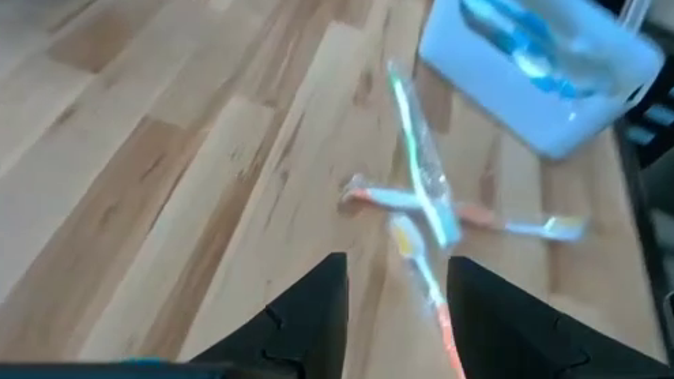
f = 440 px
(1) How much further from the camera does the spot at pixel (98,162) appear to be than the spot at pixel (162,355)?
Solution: 54 mm
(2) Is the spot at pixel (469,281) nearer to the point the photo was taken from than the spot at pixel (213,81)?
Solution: yes
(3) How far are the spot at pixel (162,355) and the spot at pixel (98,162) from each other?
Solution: 130 mm
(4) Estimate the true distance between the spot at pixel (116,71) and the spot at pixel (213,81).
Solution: 67 mm
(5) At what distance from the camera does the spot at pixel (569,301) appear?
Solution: 315 mm
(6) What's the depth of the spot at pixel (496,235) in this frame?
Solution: 334 mm
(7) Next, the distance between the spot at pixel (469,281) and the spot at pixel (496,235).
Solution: 268 mm
